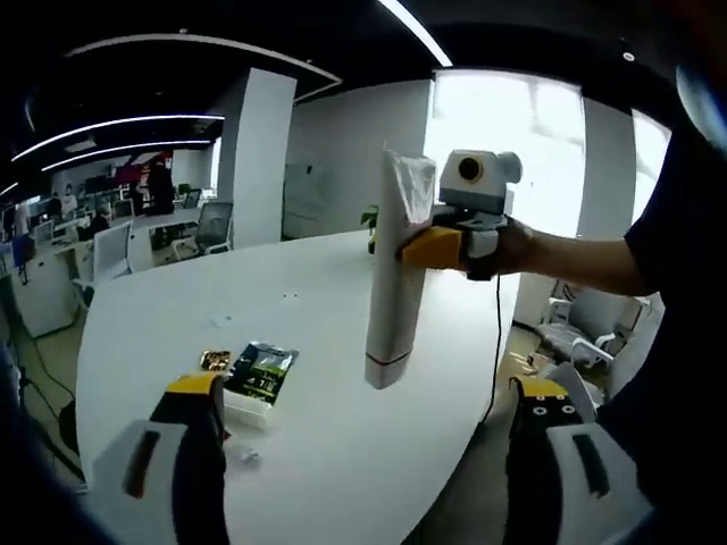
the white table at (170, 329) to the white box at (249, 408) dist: 36 cm
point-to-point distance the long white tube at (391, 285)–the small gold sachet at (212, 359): 44 cm
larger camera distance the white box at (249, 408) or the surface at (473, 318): the surface at (473, 318)
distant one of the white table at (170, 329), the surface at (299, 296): the surface at (299, 296)
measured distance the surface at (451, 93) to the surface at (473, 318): 260 cm
